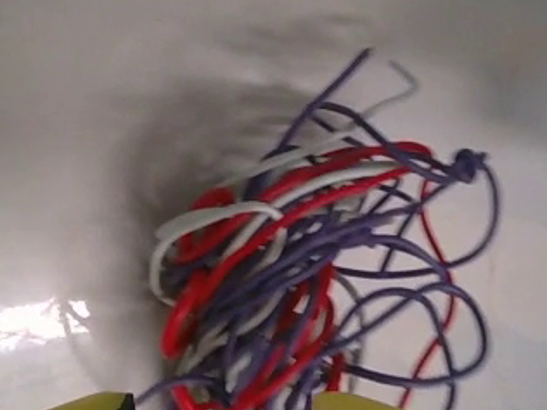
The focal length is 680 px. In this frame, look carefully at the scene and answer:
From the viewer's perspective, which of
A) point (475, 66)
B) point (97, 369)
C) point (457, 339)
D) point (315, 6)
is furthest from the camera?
point (457, 339)

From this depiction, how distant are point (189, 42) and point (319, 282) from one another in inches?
2.26

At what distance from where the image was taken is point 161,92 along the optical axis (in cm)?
14.1

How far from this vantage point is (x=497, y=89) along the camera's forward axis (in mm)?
241

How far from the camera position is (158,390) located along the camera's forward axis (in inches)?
6.11

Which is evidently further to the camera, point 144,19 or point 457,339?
point 457,339

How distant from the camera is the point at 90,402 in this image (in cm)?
8.6

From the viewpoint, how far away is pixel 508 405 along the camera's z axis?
1.035ft

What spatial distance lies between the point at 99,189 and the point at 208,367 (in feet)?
0.142

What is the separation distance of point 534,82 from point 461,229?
0.063 metres

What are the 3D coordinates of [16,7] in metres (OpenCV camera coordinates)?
(-0.045, -0.035, 0.114)

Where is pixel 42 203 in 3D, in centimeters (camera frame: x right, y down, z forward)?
(-4.5, 0.0, 12.8)

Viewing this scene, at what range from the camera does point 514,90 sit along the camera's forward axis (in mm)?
250

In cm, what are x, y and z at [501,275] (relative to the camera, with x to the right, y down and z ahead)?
(8.9, 2.8, 27.8)

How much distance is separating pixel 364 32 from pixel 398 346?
10.9cm

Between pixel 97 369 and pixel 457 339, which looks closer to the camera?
pixel 97 369

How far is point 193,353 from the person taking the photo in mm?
144

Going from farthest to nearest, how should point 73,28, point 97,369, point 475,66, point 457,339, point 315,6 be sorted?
point 457,339, point 475,66, point 315,6, point 97,369, point 73,28

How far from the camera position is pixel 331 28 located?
0.570ft

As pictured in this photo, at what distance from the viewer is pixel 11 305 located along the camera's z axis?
12.8 centimetres

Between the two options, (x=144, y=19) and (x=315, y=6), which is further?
(x=315, y=6)

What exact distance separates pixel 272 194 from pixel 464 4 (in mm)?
118

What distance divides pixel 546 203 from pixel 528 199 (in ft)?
0.056
